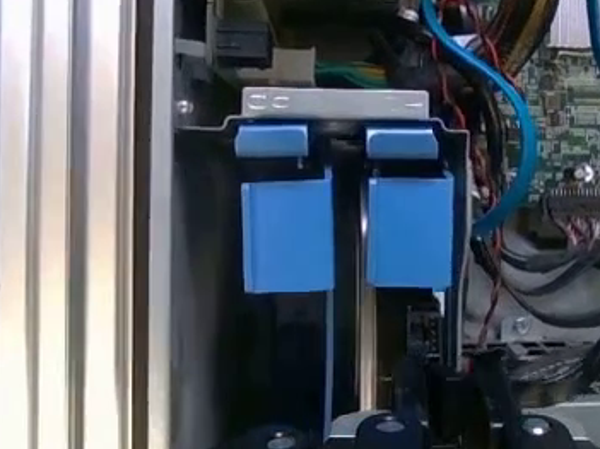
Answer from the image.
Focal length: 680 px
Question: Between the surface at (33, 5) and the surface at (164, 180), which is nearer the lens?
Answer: the surface at (164, 180)

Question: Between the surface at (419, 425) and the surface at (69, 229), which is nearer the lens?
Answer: the surface at (419, 425)

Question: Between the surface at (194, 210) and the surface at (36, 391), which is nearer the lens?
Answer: the surface at (194, 210)

